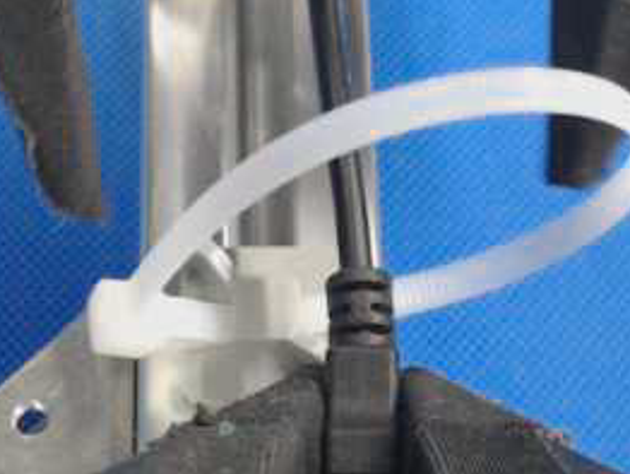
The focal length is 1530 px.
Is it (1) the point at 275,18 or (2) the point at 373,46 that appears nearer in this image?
(1) the point at 275,18

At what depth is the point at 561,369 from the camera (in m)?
0.210

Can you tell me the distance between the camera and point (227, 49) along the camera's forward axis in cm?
20.4

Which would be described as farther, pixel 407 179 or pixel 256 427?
pixel 407 179

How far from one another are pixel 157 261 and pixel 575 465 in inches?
2.36

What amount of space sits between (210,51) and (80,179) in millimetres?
55

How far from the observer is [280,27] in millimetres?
207

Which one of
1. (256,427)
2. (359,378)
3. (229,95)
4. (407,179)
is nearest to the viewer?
(256,427)

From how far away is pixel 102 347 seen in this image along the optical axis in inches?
6.56

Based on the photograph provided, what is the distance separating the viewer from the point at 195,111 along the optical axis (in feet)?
0.651

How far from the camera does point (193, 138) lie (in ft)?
0.645

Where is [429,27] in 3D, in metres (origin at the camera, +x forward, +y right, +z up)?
(0.237, 0.017, 0.032)

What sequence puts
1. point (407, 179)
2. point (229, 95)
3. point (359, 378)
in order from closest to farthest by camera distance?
point (359, 378)
point (229, 95)
point (407, 179)

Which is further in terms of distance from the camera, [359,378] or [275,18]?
[275,18]

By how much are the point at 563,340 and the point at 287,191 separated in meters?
0.053

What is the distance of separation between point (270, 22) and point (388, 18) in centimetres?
3.5

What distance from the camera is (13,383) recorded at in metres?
0.178

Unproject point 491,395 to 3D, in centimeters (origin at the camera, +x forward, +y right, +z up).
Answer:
(20.8, 2.4, -2.2)

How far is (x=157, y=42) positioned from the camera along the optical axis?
0.670 feet

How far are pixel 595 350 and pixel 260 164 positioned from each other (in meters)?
0.087

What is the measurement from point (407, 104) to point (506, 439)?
0.105ft

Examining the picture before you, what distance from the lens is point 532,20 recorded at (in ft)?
0.784

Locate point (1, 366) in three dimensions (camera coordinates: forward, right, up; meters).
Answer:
(0.204, -0.042, -0.017)
